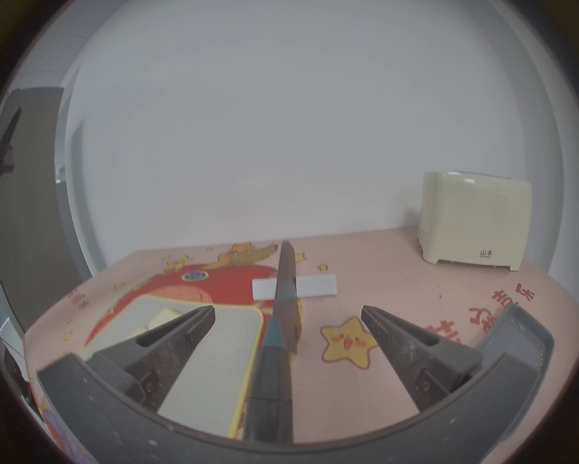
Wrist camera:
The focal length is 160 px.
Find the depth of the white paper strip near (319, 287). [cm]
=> 20.6
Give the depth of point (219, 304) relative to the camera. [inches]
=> 8.1
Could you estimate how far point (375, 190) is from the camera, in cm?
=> 38.0
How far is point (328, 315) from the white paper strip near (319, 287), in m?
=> 0.042
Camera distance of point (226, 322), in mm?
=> 173
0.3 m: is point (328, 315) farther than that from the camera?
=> no
